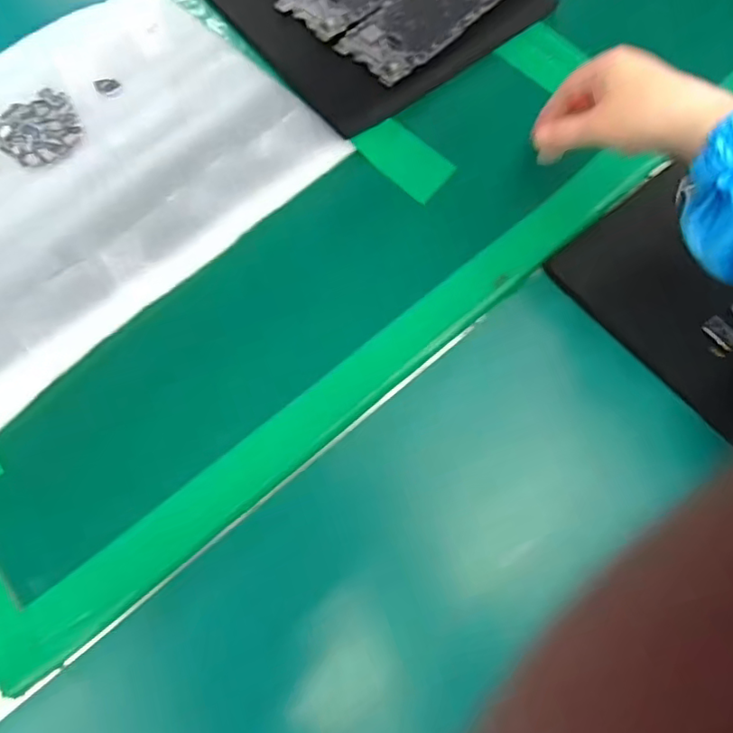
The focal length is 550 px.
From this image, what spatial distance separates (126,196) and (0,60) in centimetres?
20.5

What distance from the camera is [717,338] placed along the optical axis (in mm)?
410

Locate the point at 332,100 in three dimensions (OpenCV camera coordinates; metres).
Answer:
(-0.028, -0.230, 0.483)

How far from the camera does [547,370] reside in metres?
0.466

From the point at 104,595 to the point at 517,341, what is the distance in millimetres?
373

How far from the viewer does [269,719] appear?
45.7 centimetres

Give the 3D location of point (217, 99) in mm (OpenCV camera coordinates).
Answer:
(-132, -236, 494)

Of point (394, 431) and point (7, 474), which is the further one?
point (394, 431)

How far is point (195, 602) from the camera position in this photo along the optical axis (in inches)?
17.61

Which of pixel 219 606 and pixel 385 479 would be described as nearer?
pixel 219 606

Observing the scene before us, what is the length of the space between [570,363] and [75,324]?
0.394m

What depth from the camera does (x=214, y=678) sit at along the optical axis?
0.443 m

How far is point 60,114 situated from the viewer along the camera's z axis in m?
0.494

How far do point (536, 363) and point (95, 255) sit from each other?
14.71 inches

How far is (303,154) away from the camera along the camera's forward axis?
0.476 meters

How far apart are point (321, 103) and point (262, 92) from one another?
0.183 feet

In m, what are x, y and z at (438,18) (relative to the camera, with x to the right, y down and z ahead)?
(0.066, -0.316, 0.508)

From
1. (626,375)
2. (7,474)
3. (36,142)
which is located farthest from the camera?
(36,142)

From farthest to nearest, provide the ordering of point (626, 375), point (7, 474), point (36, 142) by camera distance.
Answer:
point (36, 142) > point (626, 375) > point (7, 474)

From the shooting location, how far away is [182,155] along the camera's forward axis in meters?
0.477

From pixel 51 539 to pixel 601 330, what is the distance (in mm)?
432

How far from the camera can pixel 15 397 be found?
402mm

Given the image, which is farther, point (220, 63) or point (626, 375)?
point (220, 63)
